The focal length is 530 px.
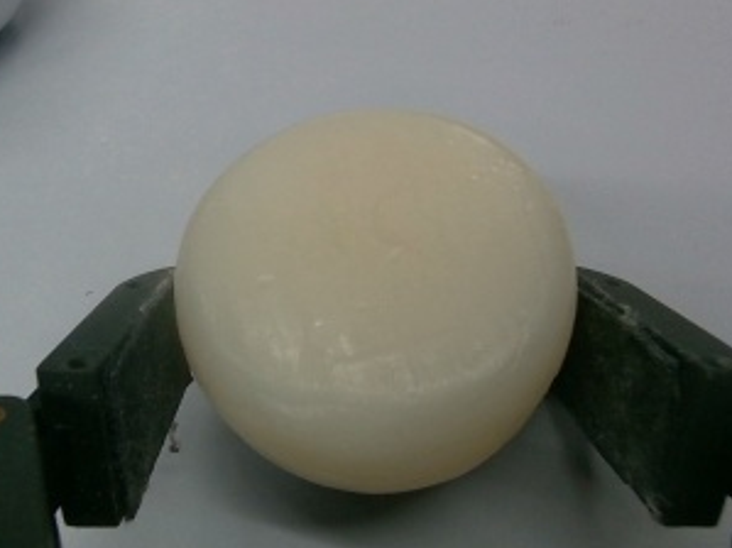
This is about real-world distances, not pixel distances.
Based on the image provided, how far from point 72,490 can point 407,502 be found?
0.057 meters

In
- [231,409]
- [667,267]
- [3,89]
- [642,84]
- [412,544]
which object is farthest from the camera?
[3,89]

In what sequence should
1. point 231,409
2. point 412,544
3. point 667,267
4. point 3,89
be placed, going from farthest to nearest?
point 3,89 → point 667,267 → point 412,544 → point 231,409

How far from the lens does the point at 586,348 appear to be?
0.085 meters

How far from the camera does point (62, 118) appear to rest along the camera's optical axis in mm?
158

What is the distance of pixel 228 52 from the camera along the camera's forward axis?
0.549 feet

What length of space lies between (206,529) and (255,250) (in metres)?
0.057

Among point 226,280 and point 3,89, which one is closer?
point 226,280

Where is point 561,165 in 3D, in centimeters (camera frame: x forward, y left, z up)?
(13.5, -4.8, 2.7)

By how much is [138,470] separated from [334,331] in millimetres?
33

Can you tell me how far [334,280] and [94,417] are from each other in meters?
0.035

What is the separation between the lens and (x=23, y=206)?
140 mm

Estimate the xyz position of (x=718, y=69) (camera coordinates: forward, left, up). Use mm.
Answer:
(148, -93, 54)

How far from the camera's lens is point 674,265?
11.9 centimetres

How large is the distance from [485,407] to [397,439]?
12mm

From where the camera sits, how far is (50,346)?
116 mm

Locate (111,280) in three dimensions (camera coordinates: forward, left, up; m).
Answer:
(0.125, 0.062, -0.002)

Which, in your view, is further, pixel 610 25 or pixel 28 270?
pixel 610 25

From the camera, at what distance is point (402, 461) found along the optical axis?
0.066 m

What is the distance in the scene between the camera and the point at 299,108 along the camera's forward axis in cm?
15.1

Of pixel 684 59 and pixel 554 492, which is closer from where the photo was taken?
pixel 554 492

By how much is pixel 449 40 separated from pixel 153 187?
0.097 metres

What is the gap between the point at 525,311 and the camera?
0.236 ft
